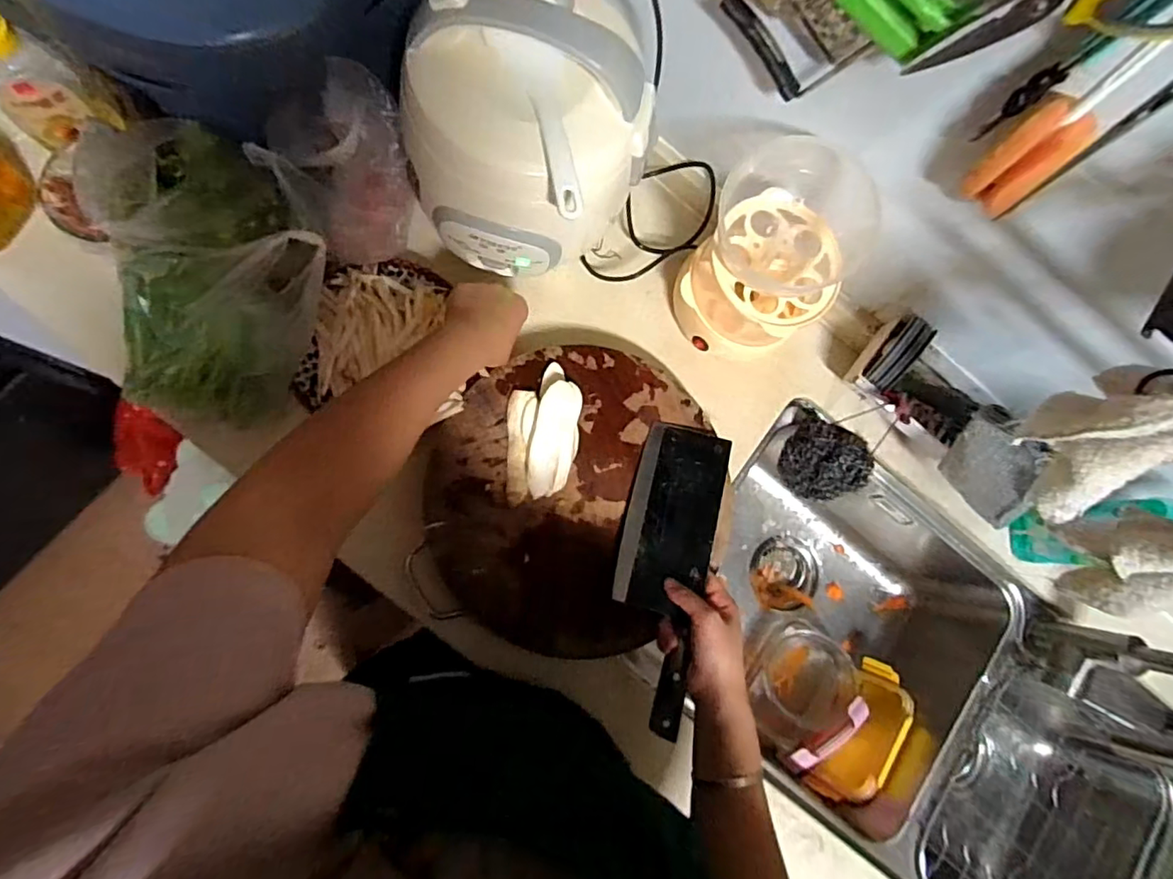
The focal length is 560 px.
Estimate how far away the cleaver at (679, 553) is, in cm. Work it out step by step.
Edge pixels: (709, 432), (651, 730)
Real span ≈ 30.6 cm
Span in the image = sqrt((709 - 651)^2 + (730 - 432)^2) = 304 px
Depth = focal length * real span / span in the image = 560 * 30.6 / 304 = 56.4 cm
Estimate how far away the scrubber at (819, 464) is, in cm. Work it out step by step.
Edge pixels: (777, 460), (874, 459)
Real span ≈ 12.1 cm
Span in the image = sqrt((874 - 777)^2 + (460 - 459)^2) = 97 px
Depth = focal length * real span / span in the image = 560 * 12.1 / 97 = 69.9 cm
